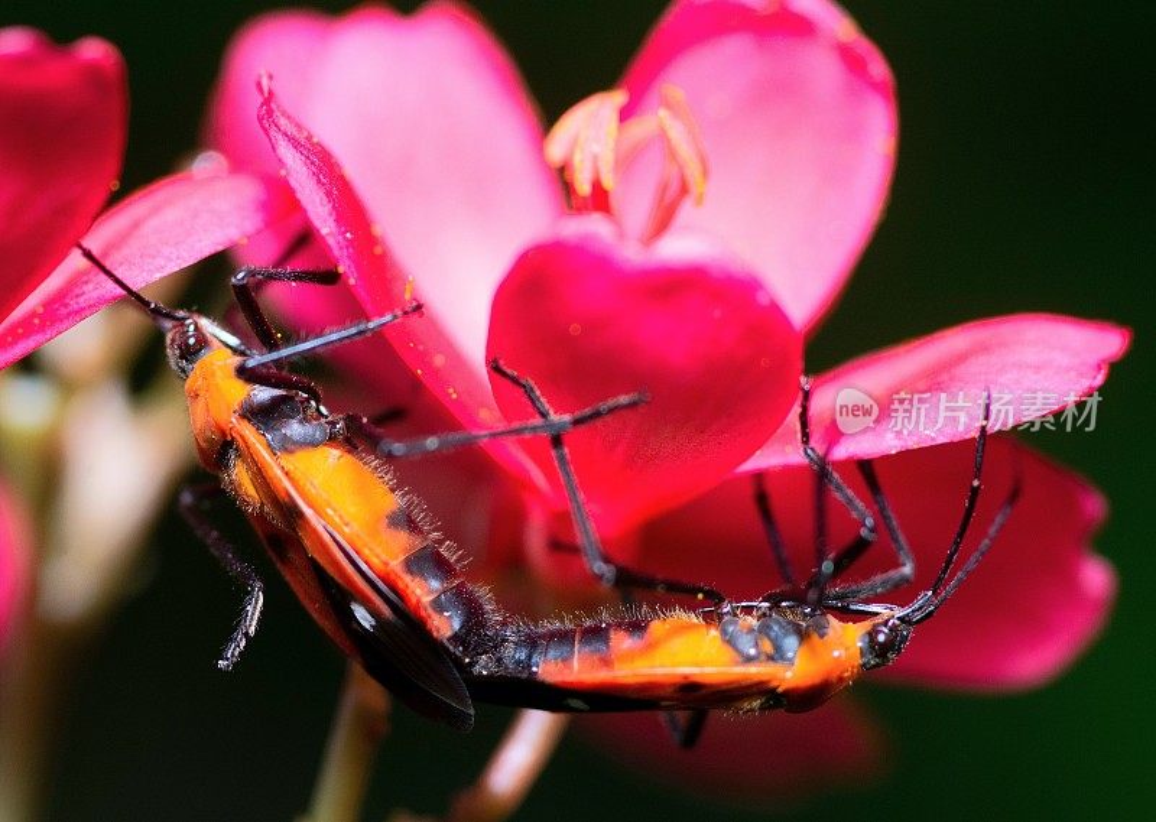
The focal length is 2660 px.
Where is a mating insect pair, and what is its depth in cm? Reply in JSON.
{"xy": [457, 617], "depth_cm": 6.7}
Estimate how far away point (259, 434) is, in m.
0.068
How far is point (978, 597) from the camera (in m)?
0.077
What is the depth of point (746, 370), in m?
0.064
